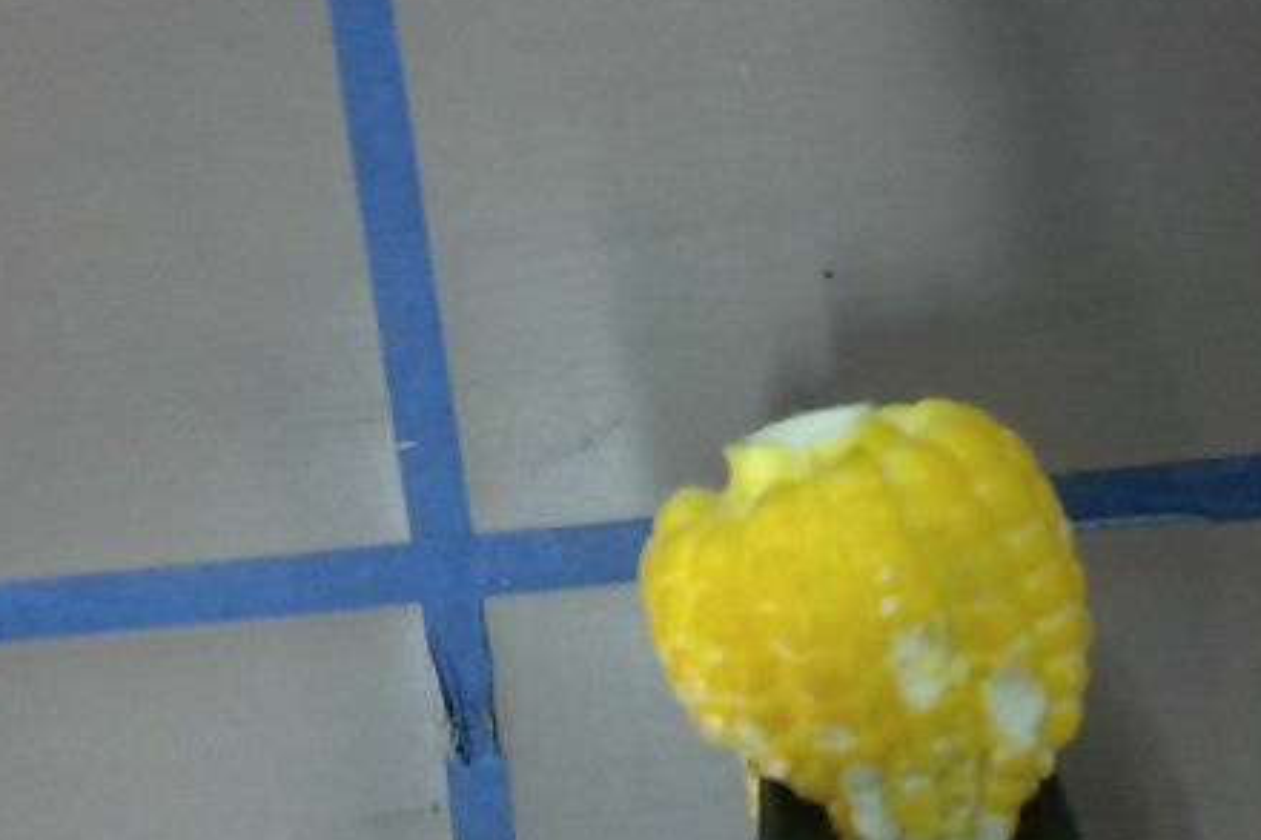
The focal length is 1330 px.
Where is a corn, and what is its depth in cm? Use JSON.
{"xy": [869, 626], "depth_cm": 13.3}
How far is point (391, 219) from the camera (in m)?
0.205
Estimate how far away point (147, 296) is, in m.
0.208
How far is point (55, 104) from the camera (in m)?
0.206
